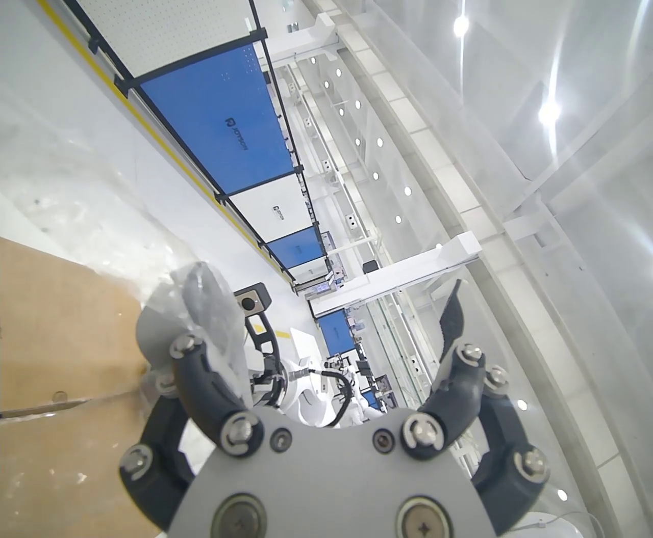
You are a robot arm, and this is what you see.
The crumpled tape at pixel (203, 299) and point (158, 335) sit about 2 cm from each other.
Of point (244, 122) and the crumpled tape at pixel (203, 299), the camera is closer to the crumpled tape at pixel (203, 299).
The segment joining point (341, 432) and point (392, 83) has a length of 779 cm.
